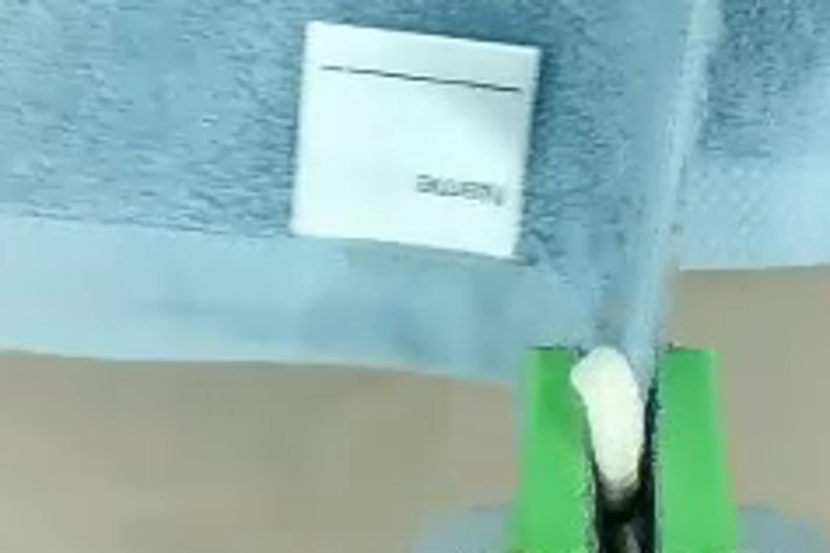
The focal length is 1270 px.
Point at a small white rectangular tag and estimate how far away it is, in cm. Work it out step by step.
Position in the image: (422, 141)
Opposite edges: (298, 128), (527, 155)
Size in the image = sqrt((527 - 298)^2 + (155 - 128)^2) = 231 px
Actual size: about 3.5 cm
Distance from the camera = focal length * actual size / size in the image = 1270 * 3.5 / 231 = 19.2 cm
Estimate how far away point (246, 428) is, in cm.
21.0
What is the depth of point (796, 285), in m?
0.217
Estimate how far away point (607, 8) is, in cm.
18.9
